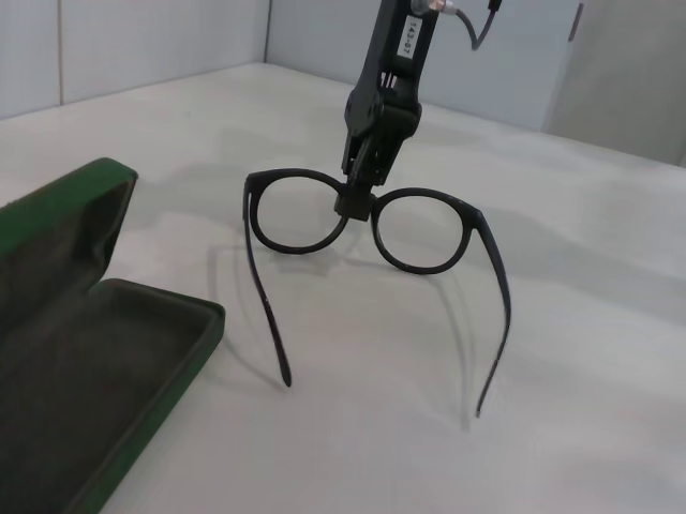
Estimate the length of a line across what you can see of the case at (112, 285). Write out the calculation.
Actual span ≈ 13.4 cm
Edge pixels: (112, 161), (112, 493)
Span in pixels = 493 - 161 = 332 px
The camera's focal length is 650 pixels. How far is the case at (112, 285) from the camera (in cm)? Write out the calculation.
Distance = focal length × actual span / span in pixels = 650 × 13.4 / 332 = 26.2 cm
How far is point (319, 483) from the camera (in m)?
0.250
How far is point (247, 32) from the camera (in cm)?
83.5
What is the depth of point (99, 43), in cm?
59.6
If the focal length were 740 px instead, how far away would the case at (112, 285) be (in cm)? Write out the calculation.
Distance = focal length × actual span / span in pixels = 740 × 13.4 / 332 = 29.9 cm
